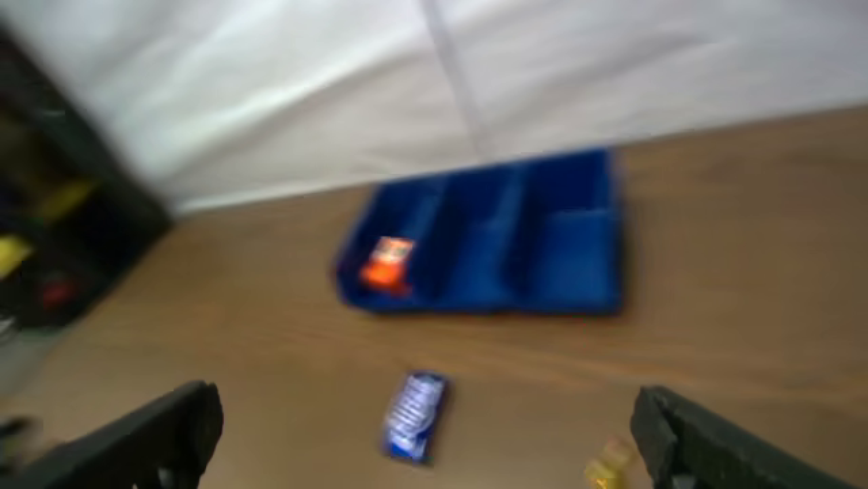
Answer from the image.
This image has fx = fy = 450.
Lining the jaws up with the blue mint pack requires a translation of 0.8 in left and 9.4 in down.
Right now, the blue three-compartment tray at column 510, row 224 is 13.4 in from the gripper tips.
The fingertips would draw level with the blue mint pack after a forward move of 8.0 in.
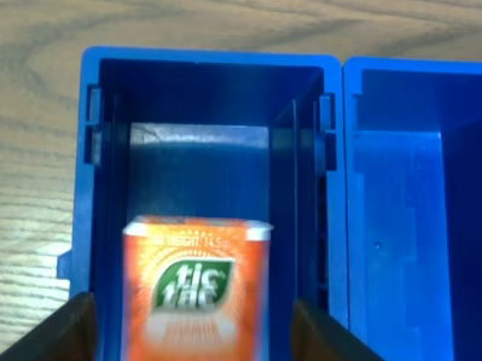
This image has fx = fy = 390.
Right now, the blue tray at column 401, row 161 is 7.2 in from the gripper tips.
